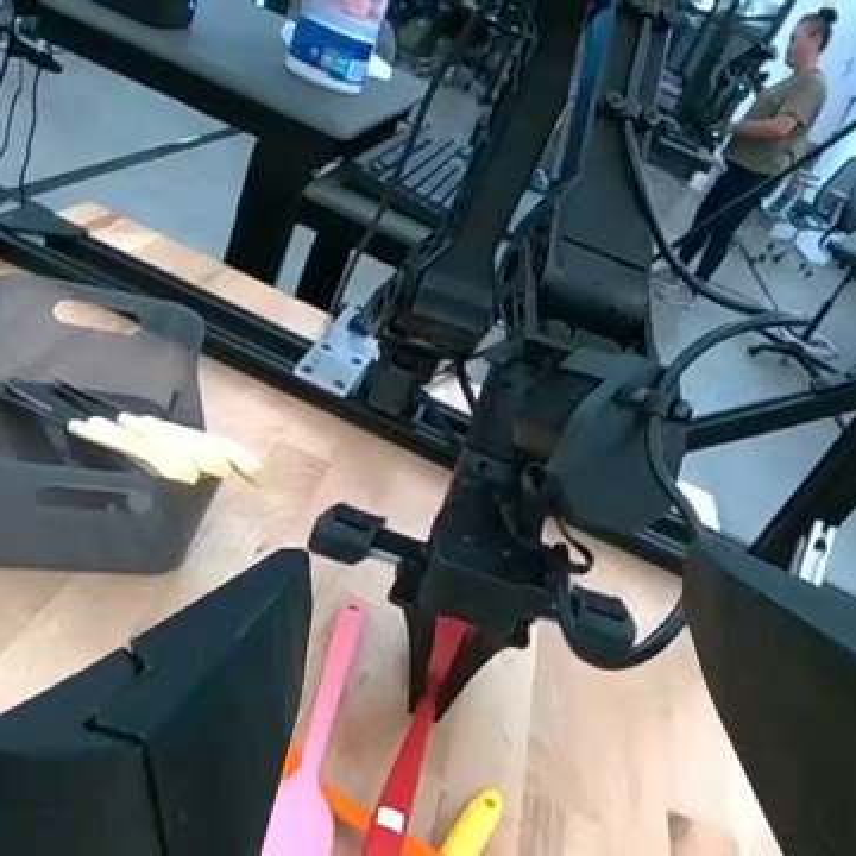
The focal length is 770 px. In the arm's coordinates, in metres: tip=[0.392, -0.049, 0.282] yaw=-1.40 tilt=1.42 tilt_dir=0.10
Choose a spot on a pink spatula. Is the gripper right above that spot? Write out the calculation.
Pink spatula: at (298, 792)
Going straight down, the gripper lands: below the picture
Offset right in the picture ≈ 0.039 m
Offset up in the picture ≈ 0.141 m
Picture right, in the arm's axes = (cos(yaw), sin(yaw)) = (cos(-1.40), sin(-1.40)) = (0.170, -0.985)
Picture up, in the arm's axes = (-sin(yaw), cos(yaw)) = (0.985, 0.170)
Move = offset right · picture right + offset up · picture up = 0.039 · (0.170, -0.985) + 0.141 · (0.985, 0.170) = (0.146, -0.014) m
Target = tip + move = (0.392, -0.049) + (0.146, -0.014) = (0.538, -0.063) m
Distance to move = √(0.146² + (-0.014)²) = 0.147 m
Lined up (within 0.02 m)? 0.147 ≥ 0.02, so no
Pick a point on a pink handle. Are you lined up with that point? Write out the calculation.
Pink handle: at (350, 617)
Going straight down, the gripper lands: below the picture
Offset right in the picture ≈ 0.055 m
Offset up in the picture ≈ 0.270 m
Picture right, in the arm's axes = (cos(yaw), sin(yaw)) = (cos(-1.40), sin(-1.40)) = (0.170, -0.985)
Picture up, in the arm's axes = (-sin(yaw), cos(yaw)) = (0.985, 0.170)
Move = offset right · picture right + offset up · picture up = 0.055 · (0.170, -0.985) + 0.270 · (0.985, 0.170) = (0.275, -0.008) m
Target = tip + move = (0.392, -0.049) + (0.275, -0.008) = (0.667, -0.057) m
Distance to move = √(0.275² + (-0.008)²) = 0.275 m
Lined up (within 0.02 m)? 0.275 ≥ 0.02, so no
